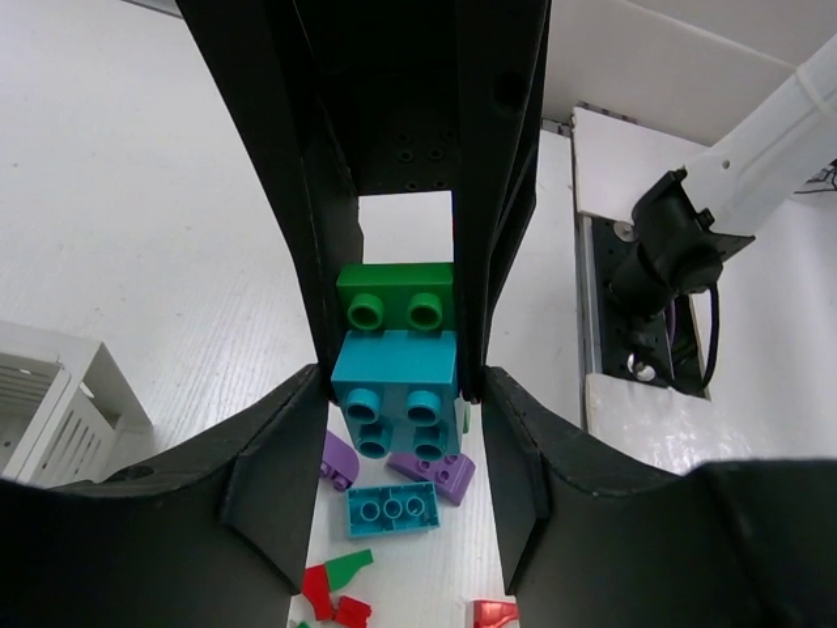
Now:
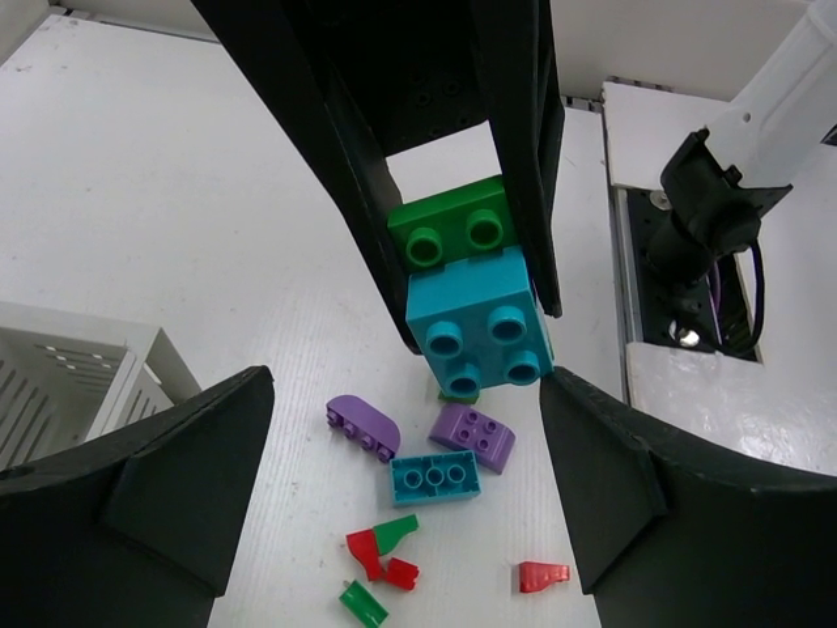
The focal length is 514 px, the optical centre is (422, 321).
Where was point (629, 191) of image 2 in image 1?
[594, 220]
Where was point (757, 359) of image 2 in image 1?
[706, 396]
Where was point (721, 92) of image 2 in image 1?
[684, 129]
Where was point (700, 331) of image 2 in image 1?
[656, 366]
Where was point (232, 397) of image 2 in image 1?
on the gripper
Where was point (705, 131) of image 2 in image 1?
[683, 171]
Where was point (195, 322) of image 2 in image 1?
[136, 326]
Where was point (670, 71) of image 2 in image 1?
[637, 104]
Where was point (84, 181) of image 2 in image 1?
[11, 154]
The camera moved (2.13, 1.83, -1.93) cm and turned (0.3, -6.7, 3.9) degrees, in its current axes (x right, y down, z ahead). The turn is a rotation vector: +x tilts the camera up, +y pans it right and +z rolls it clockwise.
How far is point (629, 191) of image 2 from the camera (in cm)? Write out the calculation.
In image 1: (594, 220)
Lens distortion: small
With the camera's turn undone = (594, 220) rotated by (-0.3, 6.7, -3.9) degrees = (656, 204)
Shift in x = 656 - 629 = 27 px
Pixels from centre = 656 - 422 = 234 px
Depth = (focal length · move right - pixels from centre · move ahead) / shift = (514 · 2.13 - 234 · (-1.93)) / 27 = (1094.82 - (-451.62)) / 27 = 1546.44 / 27 = 57.3 cm
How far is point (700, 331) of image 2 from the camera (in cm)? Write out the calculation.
In image 1: (656, 366)
Lens distortion: small
With the camera's turn undone = (656, 366) rotated by (-0.3, 6.7, -3.9) degrees = (736, 352)
Shift in x = 736 - 700 = 36 px
Pixels from centre = 736 - 422 = 314 px
Depth = (focal length · move right - pixels from centre · move ahead) / shift = (514 · 2.13 - 314 · (-1.93)) / 36 = (1094.82 - (-606.02)) / 36 = 1700.84 / 36 = 47.2 cm
